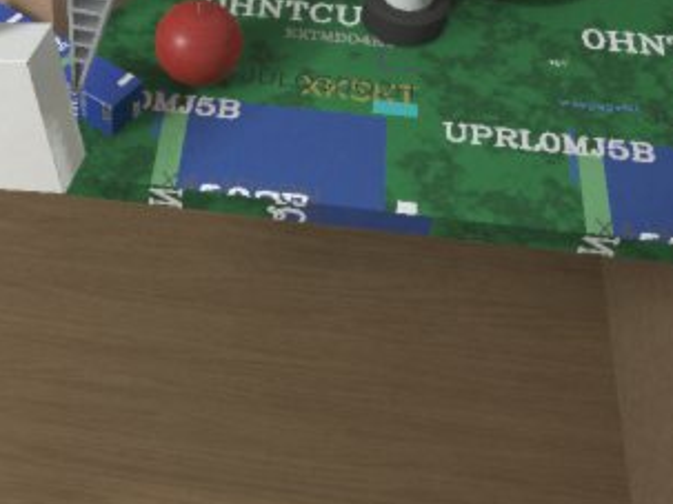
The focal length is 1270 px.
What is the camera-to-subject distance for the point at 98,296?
6.426ft

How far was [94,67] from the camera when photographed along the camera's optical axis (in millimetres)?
1144

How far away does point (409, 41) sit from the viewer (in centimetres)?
125.3

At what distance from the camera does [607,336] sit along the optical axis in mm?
2028

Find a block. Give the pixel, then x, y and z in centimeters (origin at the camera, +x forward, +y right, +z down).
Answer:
(21,105), at (70.4, -17.8, -8.3)

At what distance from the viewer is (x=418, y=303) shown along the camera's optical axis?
2026 millimetres

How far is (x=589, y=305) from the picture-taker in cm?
206.3

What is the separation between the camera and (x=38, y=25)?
70.8 cm
